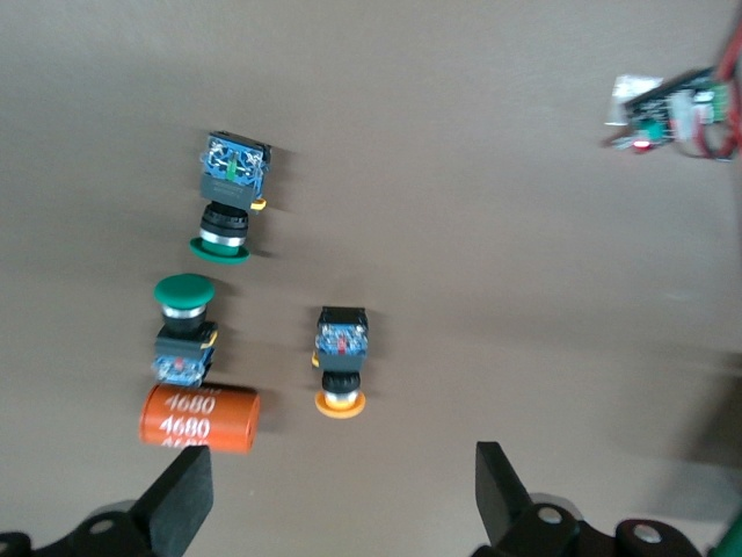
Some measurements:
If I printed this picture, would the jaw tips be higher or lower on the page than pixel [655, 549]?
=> higher
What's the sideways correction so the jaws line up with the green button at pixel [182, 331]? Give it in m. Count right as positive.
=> -0.126
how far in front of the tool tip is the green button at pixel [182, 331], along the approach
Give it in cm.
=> 15.5
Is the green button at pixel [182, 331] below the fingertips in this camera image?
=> no
